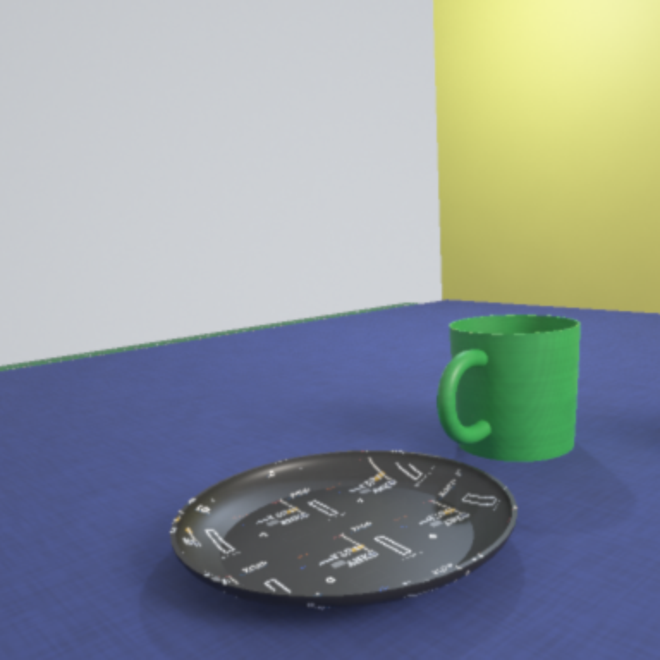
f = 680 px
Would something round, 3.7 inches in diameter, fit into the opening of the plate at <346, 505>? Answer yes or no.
Yes.

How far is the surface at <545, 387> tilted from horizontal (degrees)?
87

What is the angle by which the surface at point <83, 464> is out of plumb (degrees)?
90

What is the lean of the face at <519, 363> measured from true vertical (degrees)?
2

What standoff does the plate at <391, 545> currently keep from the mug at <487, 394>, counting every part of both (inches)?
0.6

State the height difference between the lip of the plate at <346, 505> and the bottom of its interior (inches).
0.5

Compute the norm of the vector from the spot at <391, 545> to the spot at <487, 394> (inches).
5.2

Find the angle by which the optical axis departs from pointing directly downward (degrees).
81

